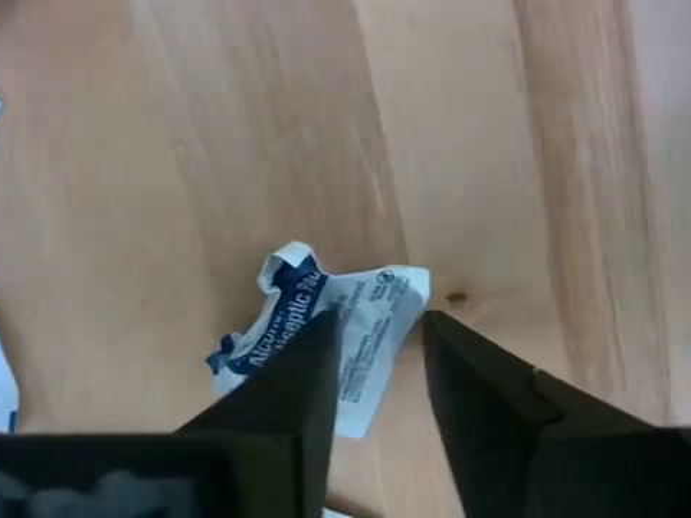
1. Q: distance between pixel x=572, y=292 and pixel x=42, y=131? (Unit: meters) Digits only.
0.121
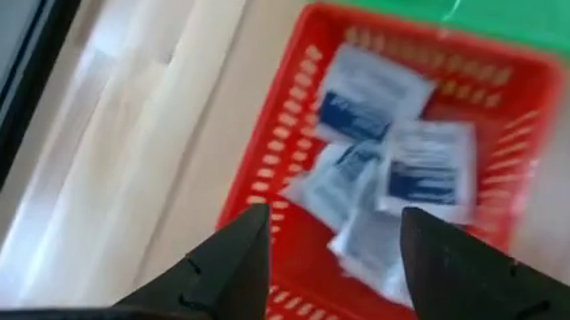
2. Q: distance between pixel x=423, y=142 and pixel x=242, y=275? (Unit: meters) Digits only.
0.157
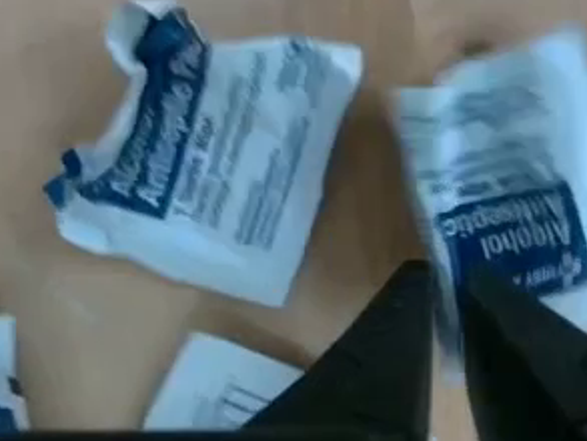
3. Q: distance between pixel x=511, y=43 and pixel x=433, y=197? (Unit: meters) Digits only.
0.029
